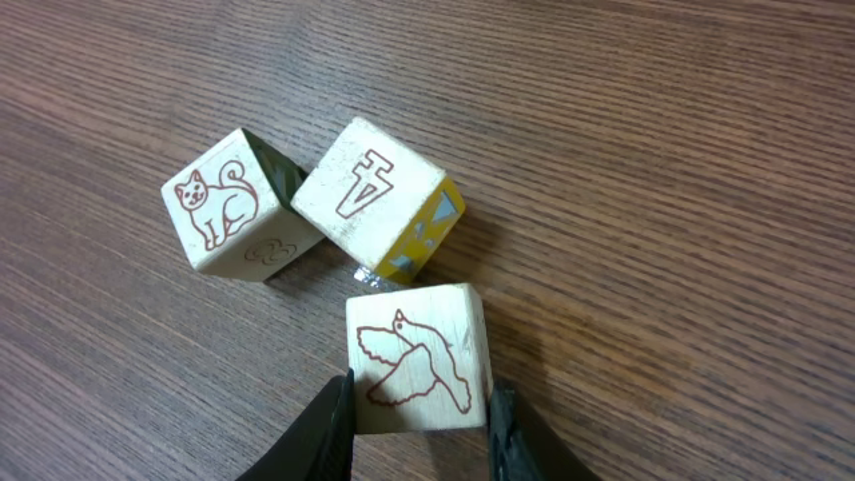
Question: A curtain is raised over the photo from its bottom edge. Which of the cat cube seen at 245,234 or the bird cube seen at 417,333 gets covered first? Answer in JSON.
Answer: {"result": "the bird cube"}

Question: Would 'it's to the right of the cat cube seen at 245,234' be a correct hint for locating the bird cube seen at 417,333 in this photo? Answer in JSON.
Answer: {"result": "yes"}

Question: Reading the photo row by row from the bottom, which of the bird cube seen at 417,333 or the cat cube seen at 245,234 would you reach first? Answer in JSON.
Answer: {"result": "the bird cube"}

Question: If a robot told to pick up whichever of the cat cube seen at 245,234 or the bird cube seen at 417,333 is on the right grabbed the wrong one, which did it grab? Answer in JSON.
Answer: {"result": "the cat cube"}

